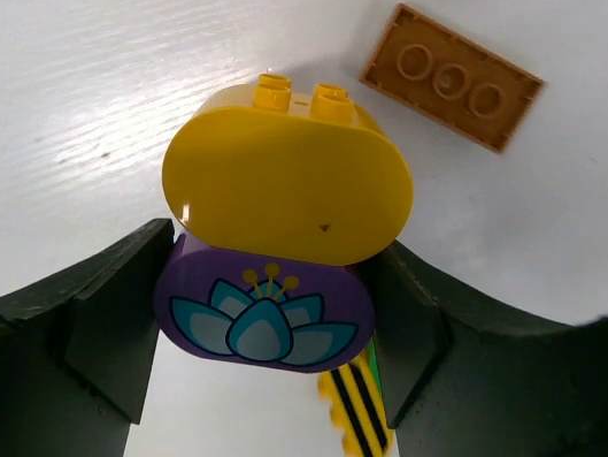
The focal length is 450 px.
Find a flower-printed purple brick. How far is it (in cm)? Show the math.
Pixel: (230, 306)
Edges: (157, 287), (372, 332)
Apparent span = √((372 - 157)² + (332 - 287)²) = 220 px
Actual span ≈ 5.8 cm
Distance from the camera = focal length × actual span / apparent span = 450 × 5.8 / 220 = 11.9 cm
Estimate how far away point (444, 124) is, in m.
0.172
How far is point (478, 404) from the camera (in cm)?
6.2
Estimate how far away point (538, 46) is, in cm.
17.1
